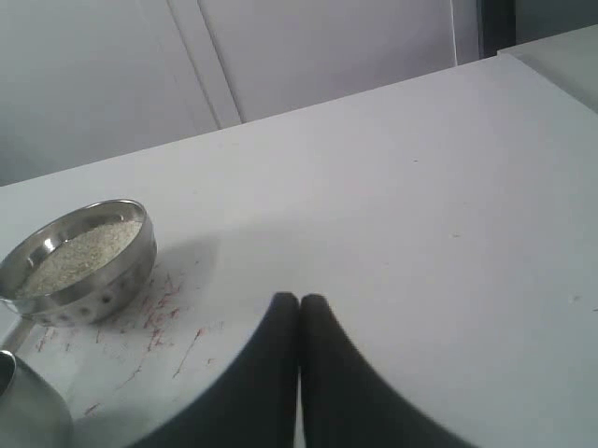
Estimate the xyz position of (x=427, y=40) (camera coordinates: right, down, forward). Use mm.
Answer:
(270, -338, 966)

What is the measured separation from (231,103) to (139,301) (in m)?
0.648

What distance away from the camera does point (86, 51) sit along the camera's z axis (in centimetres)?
94.0

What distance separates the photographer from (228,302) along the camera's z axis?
1.310 feet

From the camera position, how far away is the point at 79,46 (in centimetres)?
93.4

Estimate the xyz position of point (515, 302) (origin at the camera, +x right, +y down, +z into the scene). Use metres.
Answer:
(0.145, 0.067, 0.310)

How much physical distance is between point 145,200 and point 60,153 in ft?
1.841

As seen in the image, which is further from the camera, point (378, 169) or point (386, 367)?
point (378, 169)

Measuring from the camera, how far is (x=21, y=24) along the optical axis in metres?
0.911

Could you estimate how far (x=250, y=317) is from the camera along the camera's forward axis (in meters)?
0.373

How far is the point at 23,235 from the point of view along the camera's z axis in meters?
0.627

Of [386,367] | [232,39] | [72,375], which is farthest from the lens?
[232,39]

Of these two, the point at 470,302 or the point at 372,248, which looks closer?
the point at 470,302

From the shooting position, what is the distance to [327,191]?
0.505 meters

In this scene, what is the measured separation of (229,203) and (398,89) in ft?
1.059

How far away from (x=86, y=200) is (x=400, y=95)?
18.95 inches

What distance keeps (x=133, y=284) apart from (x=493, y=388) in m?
0.291

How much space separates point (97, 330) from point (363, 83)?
0.768 meters

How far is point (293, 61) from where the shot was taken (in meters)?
0.968

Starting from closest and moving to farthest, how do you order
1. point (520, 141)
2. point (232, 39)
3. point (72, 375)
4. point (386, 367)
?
point (386, 367) → point (72, 375) → point (520, 141) → point (232, 39)

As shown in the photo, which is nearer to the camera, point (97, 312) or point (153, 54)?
point (97, 312)

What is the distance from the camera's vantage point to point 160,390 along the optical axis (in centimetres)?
33.9

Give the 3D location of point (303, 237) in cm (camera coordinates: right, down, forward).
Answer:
(0.5, 3.4, 44.7)
